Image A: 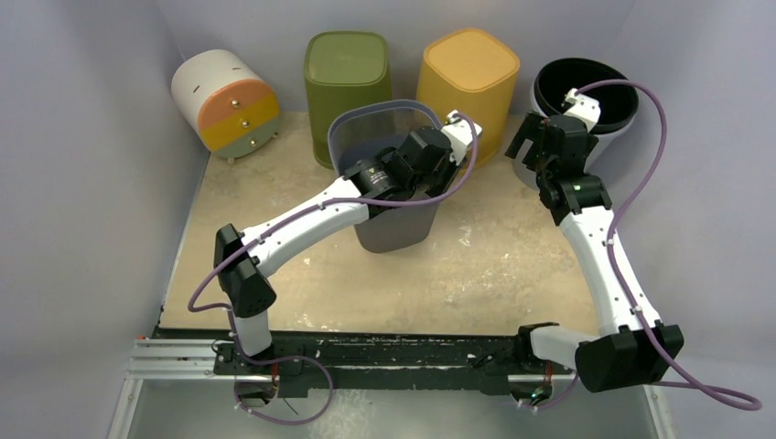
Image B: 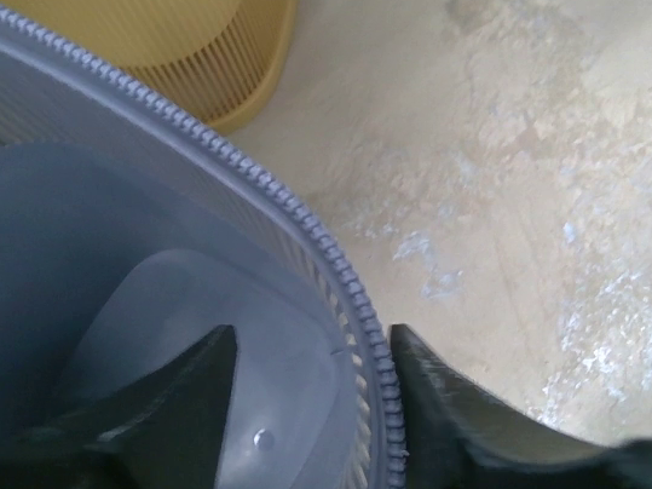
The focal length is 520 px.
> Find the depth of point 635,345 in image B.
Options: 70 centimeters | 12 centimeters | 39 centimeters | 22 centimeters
39 centimeters
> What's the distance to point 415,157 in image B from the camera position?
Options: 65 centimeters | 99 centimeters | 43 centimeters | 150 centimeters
43 centimeters
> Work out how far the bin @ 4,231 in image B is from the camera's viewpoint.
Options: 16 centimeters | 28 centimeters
28 centimeters
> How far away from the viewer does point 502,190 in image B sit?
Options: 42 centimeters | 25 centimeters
42 centimeters
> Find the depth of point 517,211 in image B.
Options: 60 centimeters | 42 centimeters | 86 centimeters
42 centimeters
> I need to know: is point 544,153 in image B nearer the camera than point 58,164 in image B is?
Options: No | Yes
No
